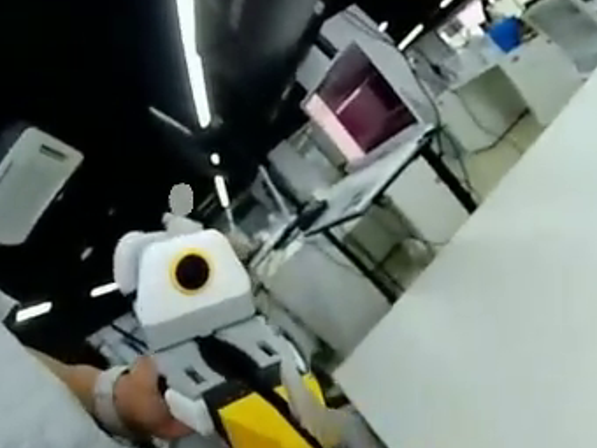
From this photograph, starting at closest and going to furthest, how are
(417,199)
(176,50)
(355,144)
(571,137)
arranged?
(571,137), (355,144), (417,199), (176,50)

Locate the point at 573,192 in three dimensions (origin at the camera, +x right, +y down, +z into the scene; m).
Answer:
(0.318, -0.051, 0.351)

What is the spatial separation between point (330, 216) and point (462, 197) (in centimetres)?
36.8

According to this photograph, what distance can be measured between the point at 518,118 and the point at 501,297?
3.649m

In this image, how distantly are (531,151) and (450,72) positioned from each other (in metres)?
3.175

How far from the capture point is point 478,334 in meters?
0.303

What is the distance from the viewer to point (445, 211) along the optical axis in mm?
2001

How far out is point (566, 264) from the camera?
0.272 metres

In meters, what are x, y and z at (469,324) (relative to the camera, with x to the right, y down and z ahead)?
(0.168, 0.096, 0.327)

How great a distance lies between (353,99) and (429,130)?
7.64 inches

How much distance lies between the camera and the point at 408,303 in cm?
47.3

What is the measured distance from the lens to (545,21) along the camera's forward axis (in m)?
1.401

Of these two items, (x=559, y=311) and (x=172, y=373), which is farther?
(x=559, y=311)

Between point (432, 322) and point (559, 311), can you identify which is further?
point (432, 322)

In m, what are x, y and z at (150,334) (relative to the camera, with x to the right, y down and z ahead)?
(-0.091, 0.062, 0.204)

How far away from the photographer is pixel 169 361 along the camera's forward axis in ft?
0.638

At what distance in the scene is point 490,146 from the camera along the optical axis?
10.701ft

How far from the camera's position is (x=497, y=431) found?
0.196 metres

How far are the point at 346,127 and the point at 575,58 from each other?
158.4cm

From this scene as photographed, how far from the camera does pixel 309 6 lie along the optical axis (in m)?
0.554

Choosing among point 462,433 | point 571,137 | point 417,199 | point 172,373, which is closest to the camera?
point 172,373

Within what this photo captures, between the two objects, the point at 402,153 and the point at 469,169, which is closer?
the point at 402,153

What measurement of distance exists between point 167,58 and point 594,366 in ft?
11.230
